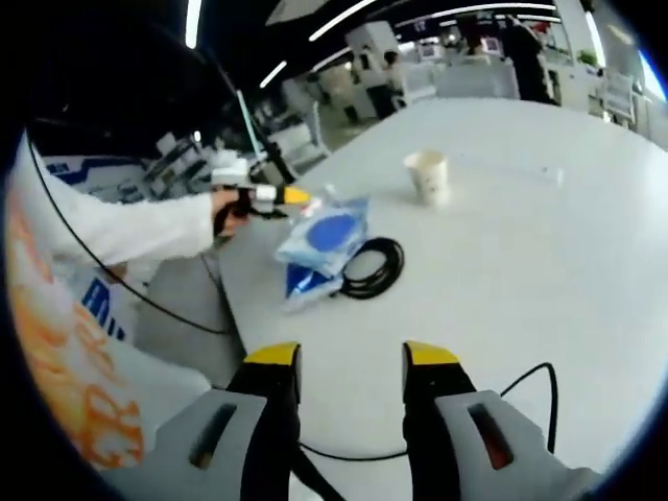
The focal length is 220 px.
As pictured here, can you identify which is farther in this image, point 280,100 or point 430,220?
point 280,100

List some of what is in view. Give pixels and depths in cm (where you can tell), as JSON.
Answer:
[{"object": "pack", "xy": [326, 238], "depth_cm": 37.4}, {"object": "coiled black cable", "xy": [371, 267]}, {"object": "loose black cable", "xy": [553, 401]}, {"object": "cup", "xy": [427, 175], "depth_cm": 32.2}]

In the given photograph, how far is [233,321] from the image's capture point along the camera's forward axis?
0.405m

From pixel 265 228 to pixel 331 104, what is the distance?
4521mm

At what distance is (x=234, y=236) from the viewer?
2.232 ft

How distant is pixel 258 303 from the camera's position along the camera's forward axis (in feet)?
1.278

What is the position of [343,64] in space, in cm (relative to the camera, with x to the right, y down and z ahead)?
(-5.2, -364.4, 341.1)

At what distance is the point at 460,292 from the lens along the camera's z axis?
24.1 centimetres

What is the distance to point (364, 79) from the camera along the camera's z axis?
2767 mm

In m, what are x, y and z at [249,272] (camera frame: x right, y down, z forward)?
(-0.222, 0.066, 0.475)

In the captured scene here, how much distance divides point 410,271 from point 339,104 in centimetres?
465.9

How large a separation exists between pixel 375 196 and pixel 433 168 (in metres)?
0.171

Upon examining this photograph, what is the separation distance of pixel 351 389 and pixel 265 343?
0.545 ft

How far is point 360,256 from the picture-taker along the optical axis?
35.8 centimetres

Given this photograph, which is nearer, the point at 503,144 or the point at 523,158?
the point at 523,158

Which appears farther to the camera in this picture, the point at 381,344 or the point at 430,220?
the point at 430,220

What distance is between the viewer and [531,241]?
0.229 meters

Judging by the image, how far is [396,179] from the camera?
48.1 cm
